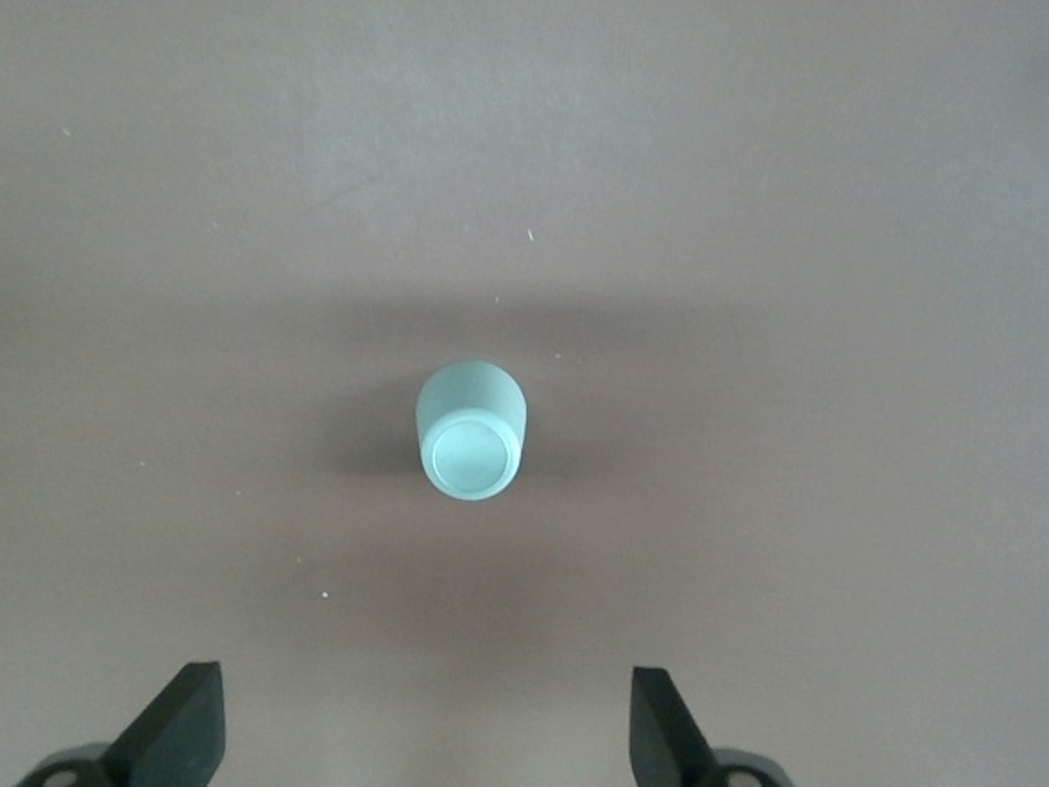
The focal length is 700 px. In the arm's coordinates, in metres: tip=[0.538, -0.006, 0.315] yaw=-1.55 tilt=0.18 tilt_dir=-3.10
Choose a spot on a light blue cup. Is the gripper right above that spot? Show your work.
Light blue cup: pixel (469, 403)
Spot straight below the gripper: (454, 418)
Offset right in the picture ≈ 0.009 m
Offset up in the picture ≈ 0.005 m
Picture right, in the arm's axes = (cos(yaw), sin(yaw)) = (cos(-1.55), sin(-1.55)) = (0.021, -1.000)
Picture up, in the arm's axes = (-sin(yaw), cos(yaw)) = (1.000, 0.021)
Move = offset right · picture right + offset up · picture up = 0.009 · (0.021, -1.000) + 0.005 · (1.000, 0.021) = (0.005, -0.009) m
Goal = tip + move = (0.538, -0.006) + (0.005, -0.009) = (0.543, -0.015) m
Distance to move = √(0.005² + (-0.009)²) = 0.010 m
Lined up (within 0.02 m)? 0.010 < 0.02, so yes
